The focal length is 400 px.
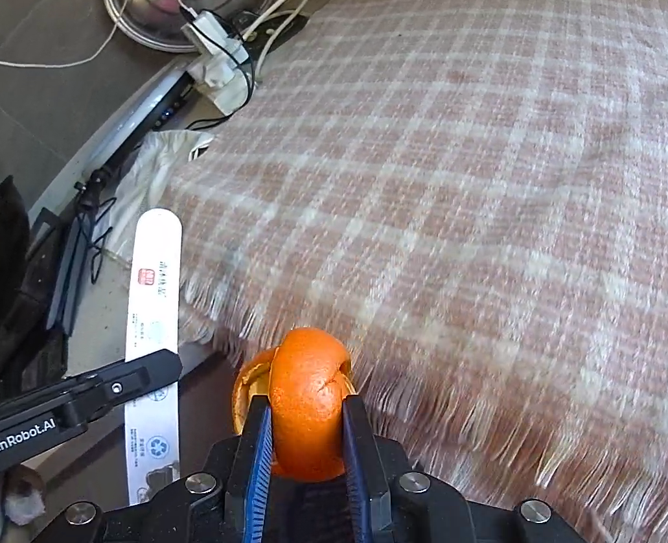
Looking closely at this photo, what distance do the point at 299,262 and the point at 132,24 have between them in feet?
1.909

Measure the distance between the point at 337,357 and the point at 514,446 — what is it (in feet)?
0.291

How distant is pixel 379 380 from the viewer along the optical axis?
0.192m

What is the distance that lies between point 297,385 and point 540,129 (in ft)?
0.723

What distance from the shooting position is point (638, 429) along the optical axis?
0.365ft

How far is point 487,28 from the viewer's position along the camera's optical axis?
0.309 metres

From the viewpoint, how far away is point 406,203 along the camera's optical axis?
241 millimetres

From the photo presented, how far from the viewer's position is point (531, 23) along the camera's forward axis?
11.31 inches

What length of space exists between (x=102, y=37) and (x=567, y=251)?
74.5cm

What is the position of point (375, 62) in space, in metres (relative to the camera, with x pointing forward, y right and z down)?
(0.350, 0.042, -0.203)

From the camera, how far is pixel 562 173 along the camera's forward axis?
19.5 cm

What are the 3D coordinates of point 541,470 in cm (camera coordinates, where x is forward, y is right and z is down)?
(12.8, 8.4, 7.6)

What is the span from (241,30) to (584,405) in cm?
66.0

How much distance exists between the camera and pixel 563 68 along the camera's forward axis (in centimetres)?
24.3

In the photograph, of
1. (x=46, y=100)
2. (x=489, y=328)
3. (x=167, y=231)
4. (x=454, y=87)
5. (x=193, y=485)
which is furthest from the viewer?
(x=46, y=100)

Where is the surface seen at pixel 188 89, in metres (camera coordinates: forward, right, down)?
(0.513, -0.205, -0.269)

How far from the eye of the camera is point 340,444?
0.111 m

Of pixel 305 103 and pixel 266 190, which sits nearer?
pixel 266 190

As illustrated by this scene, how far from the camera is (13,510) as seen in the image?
0.116m

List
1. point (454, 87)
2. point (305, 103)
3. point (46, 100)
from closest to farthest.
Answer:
point (454, 87)
point (305, 103)
point (46, 100)

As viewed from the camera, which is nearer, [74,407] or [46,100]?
[74,407]

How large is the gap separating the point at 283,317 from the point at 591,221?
18.6 cm

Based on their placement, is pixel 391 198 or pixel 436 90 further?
pixel 436 90
